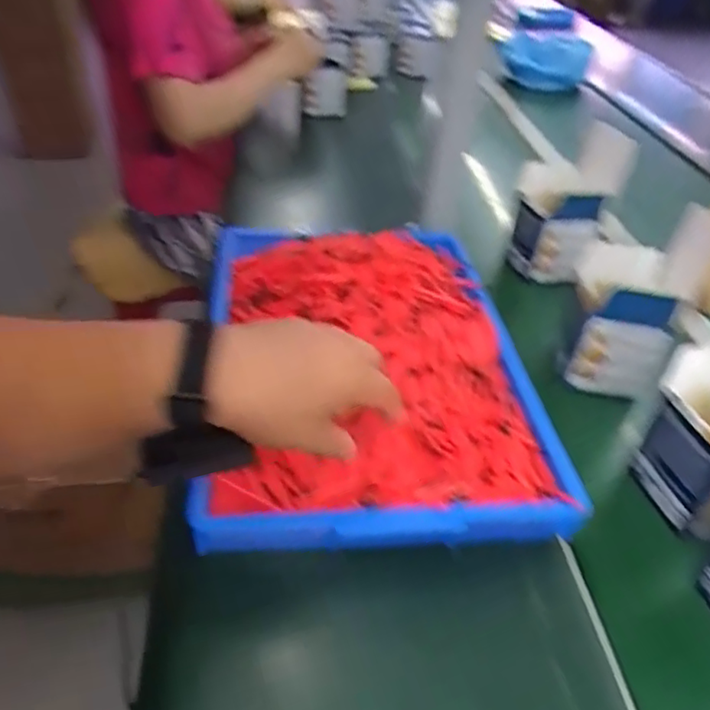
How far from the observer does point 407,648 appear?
416 millimetres

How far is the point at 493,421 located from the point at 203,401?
278 mm

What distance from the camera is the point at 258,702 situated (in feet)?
1.292

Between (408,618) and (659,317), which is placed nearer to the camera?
(408,618)

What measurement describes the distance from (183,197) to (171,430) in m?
0.925

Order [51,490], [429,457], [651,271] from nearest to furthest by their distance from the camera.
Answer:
[429,457], [651,271], [51,490]

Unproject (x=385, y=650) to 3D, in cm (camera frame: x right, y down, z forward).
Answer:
(2.1, 20.2, 41.5)

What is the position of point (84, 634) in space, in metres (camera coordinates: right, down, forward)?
(-0.483, 0.500, 1.088)

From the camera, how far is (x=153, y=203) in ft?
4.056

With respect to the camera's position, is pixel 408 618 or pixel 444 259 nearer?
pixel 408 618

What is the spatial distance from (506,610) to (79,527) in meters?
0.780

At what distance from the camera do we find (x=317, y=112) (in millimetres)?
1181

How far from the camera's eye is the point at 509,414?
1.725ft

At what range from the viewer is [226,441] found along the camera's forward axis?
1.226 feet

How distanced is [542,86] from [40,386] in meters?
1.564

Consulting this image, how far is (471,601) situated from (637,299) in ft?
1.038

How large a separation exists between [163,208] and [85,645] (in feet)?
2.745

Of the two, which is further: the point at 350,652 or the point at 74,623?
the point at 74,623

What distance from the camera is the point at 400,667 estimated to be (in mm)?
409

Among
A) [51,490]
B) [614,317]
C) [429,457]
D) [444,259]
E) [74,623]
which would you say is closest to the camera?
[429,457]

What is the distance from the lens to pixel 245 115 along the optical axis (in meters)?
1.103

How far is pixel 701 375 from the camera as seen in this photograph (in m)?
0.492

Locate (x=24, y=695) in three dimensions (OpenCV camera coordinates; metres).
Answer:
(-0.555, 0.572, 1.024)
